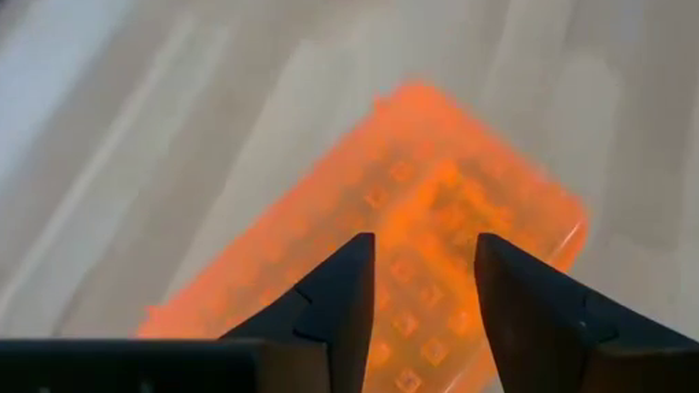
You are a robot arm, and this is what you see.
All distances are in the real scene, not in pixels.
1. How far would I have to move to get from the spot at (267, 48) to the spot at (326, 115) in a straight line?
Estimated: 2.9 in.
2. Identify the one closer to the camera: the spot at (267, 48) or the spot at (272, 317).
the spot at (272, 317)
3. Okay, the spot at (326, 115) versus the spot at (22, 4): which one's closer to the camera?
The spot at (326, 115), it seems.
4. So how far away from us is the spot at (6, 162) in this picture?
12.3 in, roughly.
